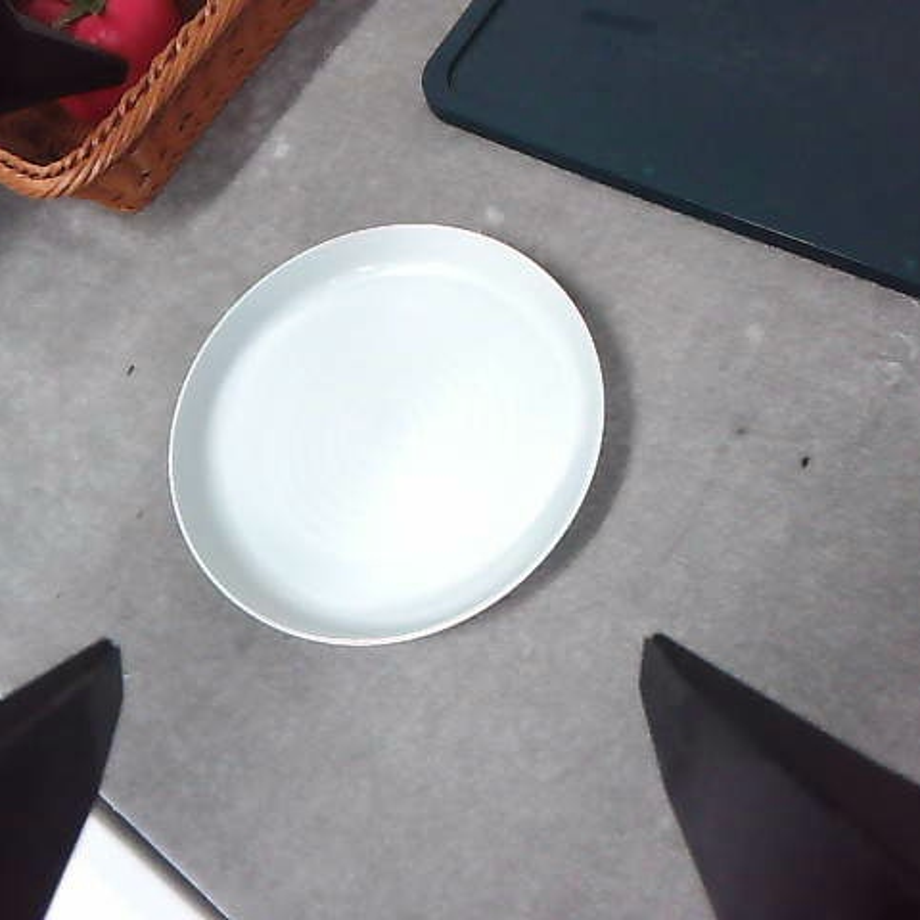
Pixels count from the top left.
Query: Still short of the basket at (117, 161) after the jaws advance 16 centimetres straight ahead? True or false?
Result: true
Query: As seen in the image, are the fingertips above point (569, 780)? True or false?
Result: True.
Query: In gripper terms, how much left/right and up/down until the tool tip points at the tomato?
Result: Slide 12.5 centimetres to the left and 11.5 centimetres up.
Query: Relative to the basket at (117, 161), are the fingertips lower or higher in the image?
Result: In the image, the fingertips appear lower than the basket at (117, 161).
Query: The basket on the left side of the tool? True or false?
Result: true
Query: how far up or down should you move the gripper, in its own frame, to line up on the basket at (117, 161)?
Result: For the arm to point straight at the basket at (117, 161), its up/down shift in the end effector's frame is 5.4 centimetres up.
